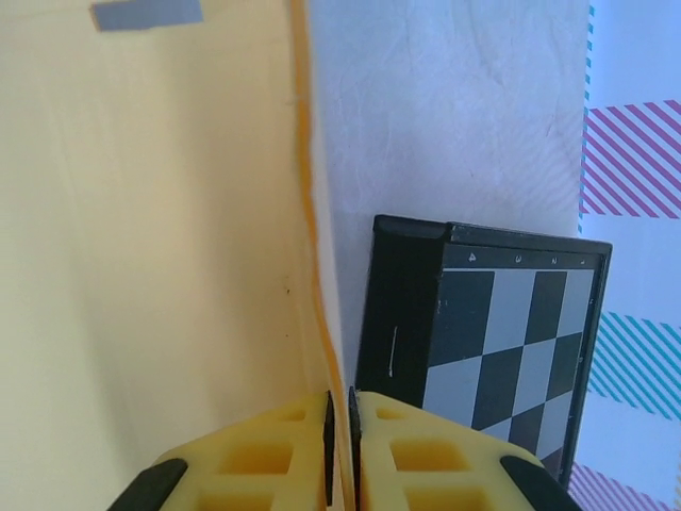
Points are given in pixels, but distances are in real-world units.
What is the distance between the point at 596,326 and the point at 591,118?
0.18 meters

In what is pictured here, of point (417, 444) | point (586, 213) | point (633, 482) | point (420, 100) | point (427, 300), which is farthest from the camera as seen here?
point (633, 482)

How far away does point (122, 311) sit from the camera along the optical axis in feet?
0.43

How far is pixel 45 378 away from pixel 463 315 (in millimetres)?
151

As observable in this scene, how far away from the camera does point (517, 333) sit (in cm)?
21.3

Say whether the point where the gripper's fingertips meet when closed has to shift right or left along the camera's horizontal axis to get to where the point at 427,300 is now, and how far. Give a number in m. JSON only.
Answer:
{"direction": "right", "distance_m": 0.035}

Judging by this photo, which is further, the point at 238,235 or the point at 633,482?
the point at 633,482

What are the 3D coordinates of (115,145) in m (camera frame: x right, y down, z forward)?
(-0.065, -0.033, 0.122)

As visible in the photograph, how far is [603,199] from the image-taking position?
351 millimetres

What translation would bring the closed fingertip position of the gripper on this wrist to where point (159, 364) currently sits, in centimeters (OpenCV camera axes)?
(-6.1, 0.1, 4.7)

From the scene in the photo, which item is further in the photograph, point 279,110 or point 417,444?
point 279,110

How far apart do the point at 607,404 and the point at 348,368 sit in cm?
32.9

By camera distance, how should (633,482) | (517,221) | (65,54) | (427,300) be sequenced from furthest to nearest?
(633,482) → (517,221) → (427,300) → (65,54)

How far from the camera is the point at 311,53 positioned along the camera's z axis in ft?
0.53

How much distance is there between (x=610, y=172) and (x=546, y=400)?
0.21 m

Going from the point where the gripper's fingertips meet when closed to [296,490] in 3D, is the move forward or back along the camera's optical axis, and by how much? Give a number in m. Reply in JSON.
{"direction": "back", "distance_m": 0.037}

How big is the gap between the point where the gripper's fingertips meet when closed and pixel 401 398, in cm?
9.3

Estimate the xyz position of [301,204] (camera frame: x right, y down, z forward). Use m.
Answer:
(-0.014, -0.021, 0.167)

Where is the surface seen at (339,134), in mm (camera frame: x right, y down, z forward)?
(2, -51, 174)

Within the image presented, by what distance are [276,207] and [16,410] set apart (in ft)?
0.33

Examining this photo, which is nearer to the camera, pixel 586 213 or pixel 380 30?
pixel 380 30

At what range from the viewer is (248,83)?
0.14m

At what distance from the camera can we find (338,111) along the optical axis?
0.17 meters

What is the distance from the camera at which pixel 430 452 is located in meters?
0.07

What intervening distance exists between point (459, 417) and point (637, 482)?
0.33 metres

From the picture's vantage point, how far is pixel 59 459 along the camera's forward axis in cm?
12.5

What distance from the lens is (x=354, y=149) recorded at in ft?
0.59
